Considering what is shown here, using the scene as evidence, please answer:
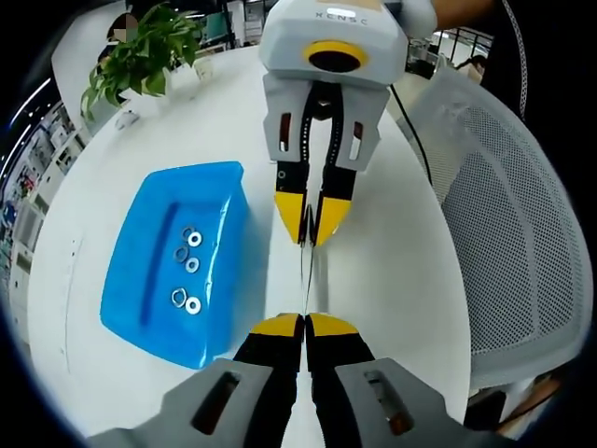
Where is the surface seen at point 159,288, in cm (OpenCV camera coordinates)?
(-14.2, 6.3, 15.1)

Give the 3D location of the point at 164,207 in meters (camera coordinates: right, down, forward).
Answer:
(-0.163, -0.021, 0.191)

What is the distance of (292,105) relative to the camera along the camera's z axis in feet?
0.371

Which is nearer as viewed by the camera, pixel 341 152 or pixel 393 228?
pixel 341 152

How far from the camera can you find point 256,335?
7.9 cm

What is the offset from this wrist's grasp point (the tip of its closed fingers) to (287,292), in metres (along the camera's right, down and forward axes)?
(-0.016, -0.002, 0.042)

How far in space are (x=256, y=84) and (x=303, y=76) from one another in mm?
440

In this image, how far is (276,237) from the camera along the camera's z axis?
185 millimetres

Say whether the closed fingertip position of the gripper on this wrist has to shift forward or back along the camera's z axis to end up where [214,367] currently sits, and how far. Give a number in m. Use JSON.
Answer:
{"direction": "back", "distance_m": 0.065}

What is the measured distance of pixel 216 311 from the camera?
0.115 m

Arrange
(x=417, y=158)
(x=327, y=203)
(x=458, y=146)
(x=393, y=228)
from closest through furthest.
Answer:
1. (x=327, y=203)
2. (x=393, y=228)
3. (x=458, y=146)
4. (x=417, y=158)

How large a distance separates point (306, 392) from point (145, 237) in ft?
0.688

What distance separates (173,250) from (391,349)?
8.93 inches

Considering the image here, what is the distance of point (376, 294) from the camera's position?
6.11 inches

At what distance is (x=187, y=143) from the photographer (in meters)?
0.277

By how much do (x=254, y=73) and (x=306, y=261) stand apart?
2.059 ft

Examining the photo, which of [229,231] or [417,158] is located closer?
[229,231]

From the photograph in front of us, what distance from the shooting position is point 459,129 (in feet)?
0.684

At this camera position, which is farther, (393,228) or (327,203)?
(393,228)

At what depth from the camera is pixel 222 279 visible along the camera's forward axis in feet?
0.433

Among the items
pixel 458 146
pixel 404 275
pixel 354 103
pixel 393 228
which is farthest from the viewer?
pixel 458 146

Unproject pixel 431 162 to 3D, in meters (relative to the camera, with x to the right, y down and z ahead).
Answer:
(0.213, -0.104, 0.267)

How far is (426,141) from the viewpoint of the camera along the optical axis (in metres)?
0.269

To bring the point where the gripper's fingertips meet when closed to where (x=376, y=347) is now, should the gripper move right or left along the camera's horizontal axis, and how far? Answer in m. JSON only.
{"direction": "right", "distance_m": 0.056}

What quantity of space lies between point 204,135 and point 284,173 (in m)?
0.246

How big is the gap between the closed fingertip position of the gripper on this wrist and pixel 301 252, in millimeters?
69

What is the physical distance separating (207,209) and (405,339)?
0.236m
